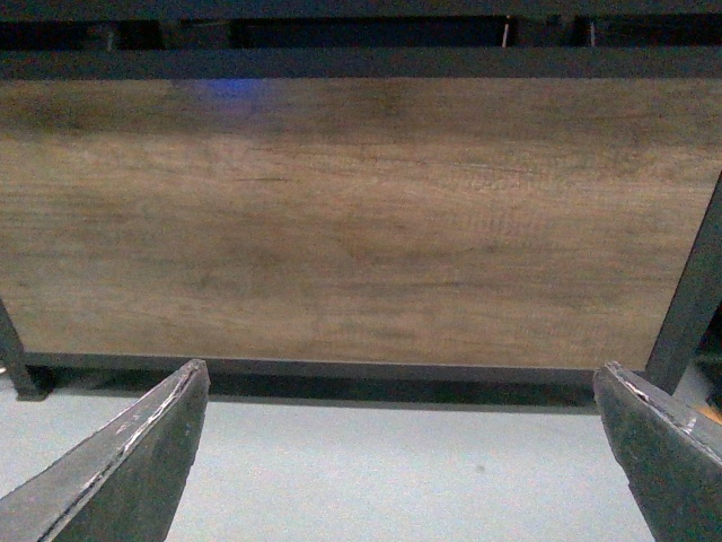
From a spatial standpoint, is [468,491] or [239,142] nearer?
[239,142]

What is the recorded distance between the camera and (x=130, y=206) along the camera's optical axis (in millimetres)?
546

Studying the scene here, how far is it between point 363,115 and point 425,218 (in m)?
0.138

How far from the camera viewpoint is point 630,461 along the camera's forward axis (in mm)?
88

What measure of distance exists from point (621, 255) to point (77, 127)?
0.652 metres

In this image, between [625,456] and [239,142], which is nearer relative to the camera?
[625,456]

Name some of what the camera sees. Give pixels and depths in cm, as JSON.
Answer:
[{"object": "panel", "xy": [339, 216], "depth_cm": 53.8}]

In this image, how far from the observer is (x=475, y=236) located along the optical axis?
1.780ft

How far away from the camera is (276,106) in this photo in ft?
1.565

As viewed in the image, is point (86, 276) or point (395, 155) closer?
point (395, 155)

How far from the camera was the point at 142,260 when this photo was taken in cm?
58.6

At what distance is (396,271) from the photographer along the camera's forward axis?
57.5 centimetres

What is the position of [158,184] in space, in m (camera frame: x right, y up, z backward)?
(-0.240, 0.109, -0.530)

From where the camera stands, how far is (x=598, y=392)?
10.0 cm

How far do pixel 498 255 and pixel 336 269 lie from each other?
0.202 metres

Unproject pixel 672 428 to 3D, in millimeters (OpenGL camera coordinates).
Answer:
(54, -26, -77)

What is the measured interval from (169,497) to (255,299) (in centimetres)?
53.7

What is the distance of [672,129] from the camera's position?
46.4 cm
